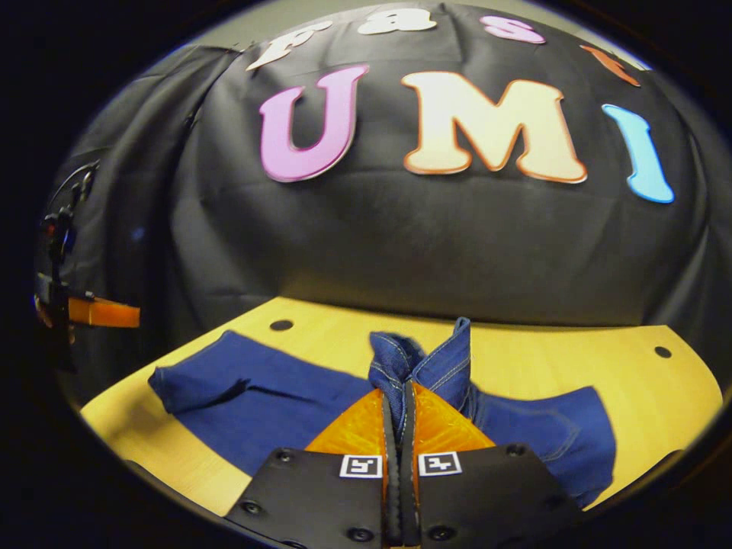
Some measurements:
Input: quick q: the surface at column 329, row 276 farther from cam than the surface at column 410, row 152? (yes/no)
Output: yes
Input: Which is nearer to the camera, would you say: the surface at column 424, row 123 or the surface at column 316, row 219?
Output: the surface at column 424, row 123
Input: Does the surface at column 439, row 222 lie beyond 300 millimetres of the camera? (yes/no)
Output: yes
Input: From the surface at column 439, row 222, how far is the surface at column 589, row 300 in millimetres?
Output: 419 millimetres
